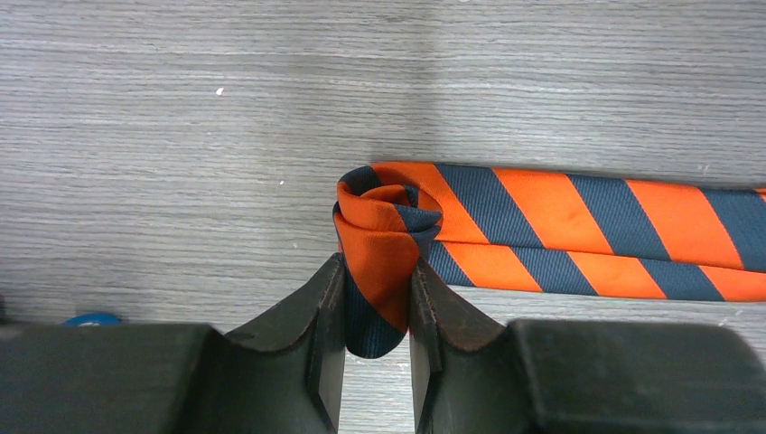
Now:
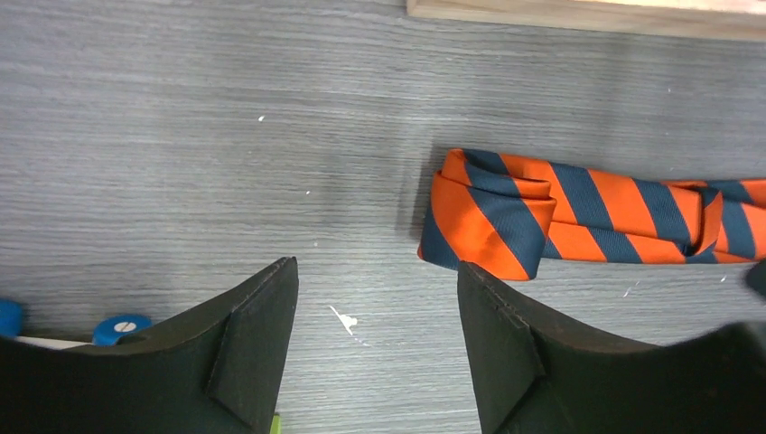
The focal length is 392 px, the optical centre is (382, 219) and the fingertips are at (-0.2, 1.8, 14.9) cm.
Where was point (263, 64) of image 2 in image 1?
[215, 21]
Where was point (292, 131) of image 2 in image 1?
[257, 106]
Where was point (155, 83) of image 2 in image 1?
[94, 51]
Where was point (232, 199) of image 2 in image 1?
[194, 189]
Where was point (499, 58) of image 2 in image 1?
out of view
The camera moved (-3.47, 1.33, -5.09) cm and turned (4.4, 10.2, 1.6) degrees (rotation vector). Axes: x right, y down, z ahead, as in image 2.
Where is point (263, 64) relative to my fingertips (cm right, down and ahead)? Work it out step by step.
In image 1: (215, 21)
Lens distortion: small
Corrected for the turn = (215, 21) rotated by (-4.4, -10.2, -1.6) degrees = (127, 46)
Parallax in x = 127 - 263 = -136 px
Pixels from centre = 127 - 382 = -255 px
Depth = (focal length × move right - pixels from centre × move ahead) / parallax = (392 × (-3.47) - (-255) × (-5.09)) / (-136) = (-1360.24 - 1297.95) / (-136) = -2658.19 / (-136) = 19.5 cm
Right of the camera = (x - centre x) × depth / focal length = (263 - 382) × 19.5 / 392 = -5.9 cm
Down from the camera = (y - centre y) × depth / focal length = (64 - 219) × 19.5 / 392 = -7.7 cm
Offset = (right, down, depth) - fingertips = (-5.9, -7.7, 19.5) - (-0.2, 1.8, 14.9) = (-5.7, -9.5, 4.6) cm
Would closing now pinch that exact spot? no
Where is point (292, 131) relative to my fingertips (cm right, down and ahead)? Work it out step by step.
In image 1: (257, 106)
Lens distortion: small
Corrected for the turn = (257, 106) rotated by (-4.4, -10.2, -1.6) degrees = (175, 135)
Parallax in x = 175 - 292 = -117 px
Pixels from centre = 175 - 382 = -207 px
Depth = (focal length × move right - pixels from centre × move ahead) / parallax = (392 × (-3.47) - (-207) × (-5.09)) / (-117) = (-1360.24 - 1053.63) / (-117) = -2413.87 / (-117) = 20.6 cm
Right of the camera = (x - centre x) × depth / focal length = (292 - 382) × 20.6 / 392 = -4.7 cm
Down from the camera = (y - centre y) × depth / focal length = (131 - 219) × 20.6 / 392 = -4.6 cm
Offset = (right, down, depth) - fingertips = (-4.7, -4.6, 20.6) - (-0.2, 1.8, 14.9) = (-4.5, -6.4, 5.7) cm
Would closing now pinch that exact spot? no
